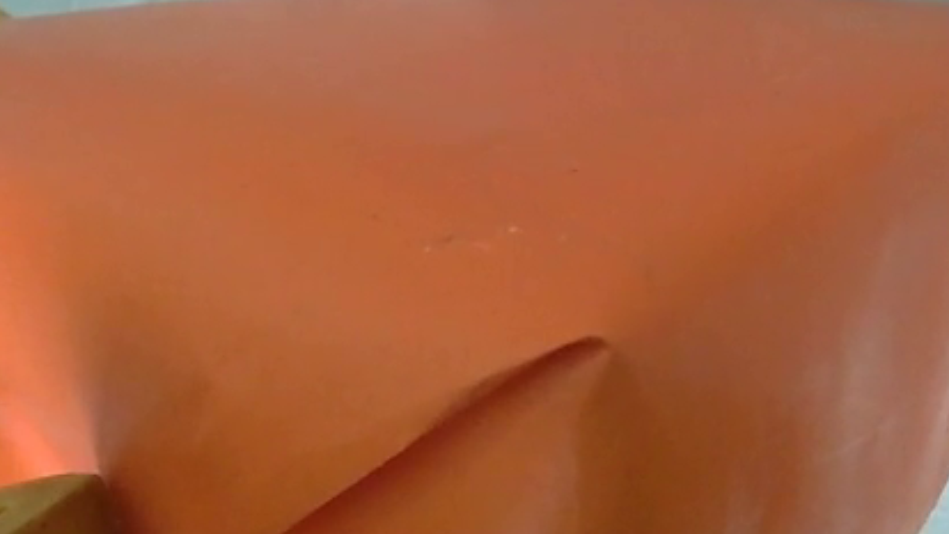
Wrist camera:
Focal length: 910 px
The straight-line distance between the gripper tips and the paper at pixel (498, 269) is 37 millimetres.
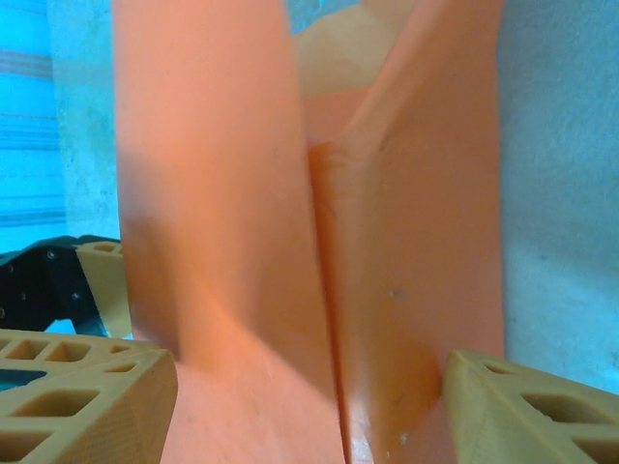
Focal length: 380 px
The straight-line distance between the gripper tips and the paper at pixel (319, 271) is 25 millimetres.
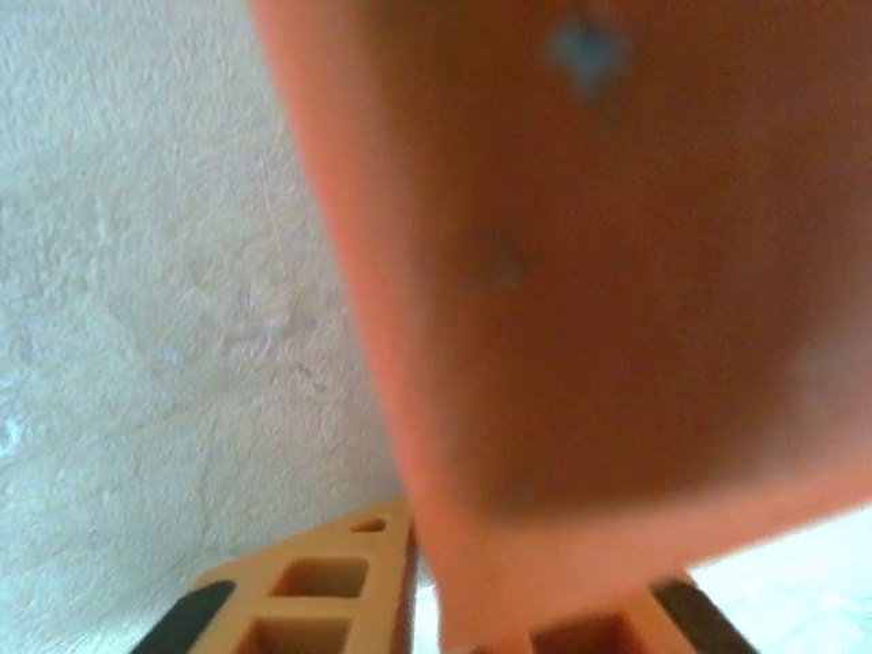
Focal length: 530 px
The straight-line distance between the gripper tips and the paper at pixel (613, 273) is 52 millimetres.
